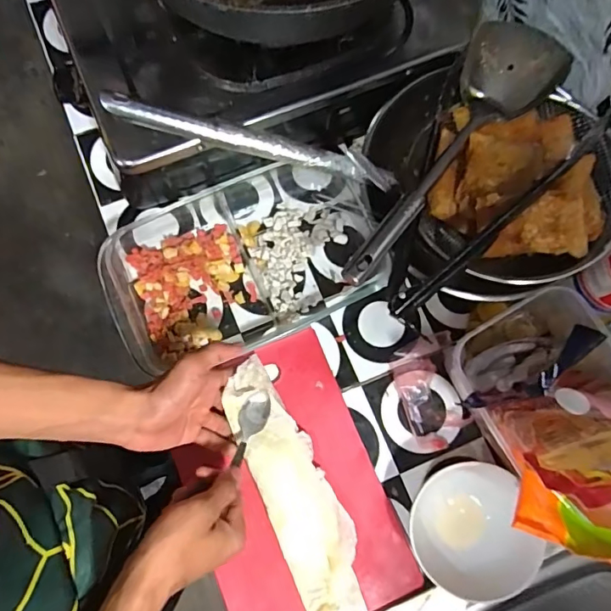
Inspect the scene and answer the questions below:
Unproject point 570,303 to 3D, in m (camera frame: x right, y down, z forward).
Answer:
(0.280, -0.002, 0.506)

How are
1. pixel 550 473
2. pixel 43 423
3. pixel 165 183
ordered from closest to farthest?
pixel 550 473
pixel 43 423
pixel 165 183

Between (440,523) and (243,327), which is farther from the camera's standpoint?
(243,327)

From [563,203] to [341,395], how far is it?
0.918ft

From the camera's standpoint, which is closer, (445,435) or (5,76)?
(445,435)

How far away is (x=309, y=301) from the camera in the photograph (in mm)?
533

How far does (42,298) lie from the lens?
1331mm

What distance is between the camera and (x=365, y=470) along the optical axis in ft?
1.625

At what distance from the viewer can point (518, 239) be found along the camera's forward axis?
17.97 inches

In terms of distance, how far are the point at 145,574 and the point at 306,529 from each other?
0.562 ft

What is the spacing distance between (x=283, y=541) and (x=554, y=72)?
526mm

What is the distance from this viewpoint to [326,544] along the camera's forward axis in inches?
18.47

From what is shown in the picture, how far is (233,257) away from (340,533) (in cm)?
30.7

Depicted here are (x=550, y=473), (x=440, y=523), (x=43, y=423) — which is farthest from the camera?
(x=440, y=523)

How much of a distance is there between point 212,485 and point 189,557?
5.7 centimetres

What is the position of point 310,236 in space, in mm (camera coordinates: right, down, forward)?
(5, -78, 543)

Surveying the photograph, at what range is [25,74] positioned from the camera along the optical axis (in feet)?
4.539

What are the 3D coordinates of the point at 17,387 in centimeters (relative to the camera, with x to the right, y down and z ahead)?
(-21.5, 6.1, 35.9)

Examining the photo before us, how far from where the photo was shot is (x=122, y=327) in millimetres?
481

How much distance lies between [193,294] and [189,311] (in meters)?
0.021

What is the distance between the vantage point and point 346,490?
1.573 feet

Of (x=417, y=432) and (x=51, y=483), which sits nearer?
(x=51, y=483)

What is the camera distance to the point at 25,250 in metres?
1.353
